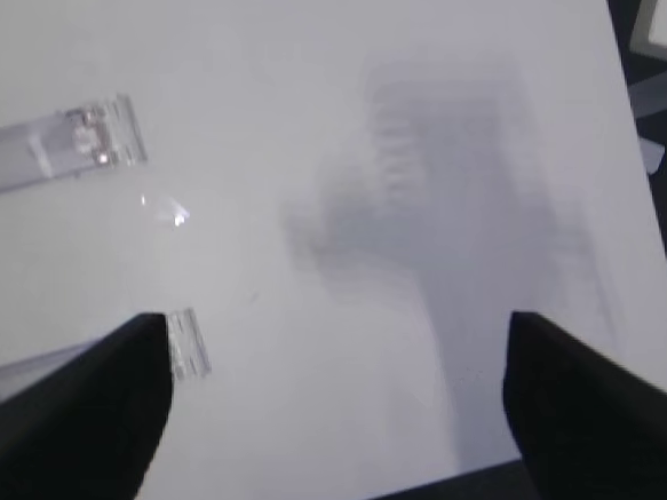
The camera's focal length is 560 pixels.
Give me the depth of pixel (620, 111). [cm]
about 31.3 cm
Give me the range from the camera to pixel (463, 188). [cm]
about 31.2 cm
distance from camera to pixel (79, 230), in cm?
about 30.4 cm
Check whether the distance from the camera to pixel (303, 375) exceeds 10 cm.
yes
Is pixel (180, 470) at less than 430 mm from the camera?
yes
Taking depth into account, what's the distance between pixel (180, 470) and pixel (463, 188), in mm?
about 223 mm
